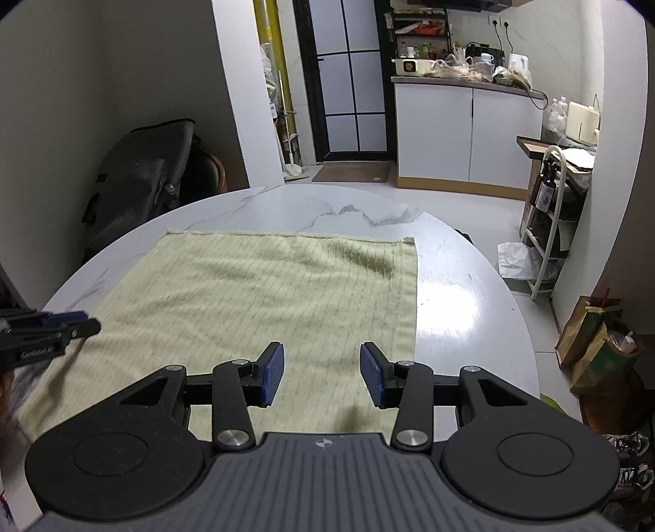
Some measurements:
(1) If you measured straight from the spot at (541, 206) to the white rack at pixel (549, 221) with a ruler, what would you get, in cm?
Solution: 9.2
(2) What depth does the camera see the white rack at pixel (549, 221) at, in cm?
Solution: 95.5
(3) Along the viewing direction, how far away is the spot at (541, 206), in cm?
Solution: 91.7
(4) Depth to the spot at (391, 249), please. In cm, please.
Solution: 30.2
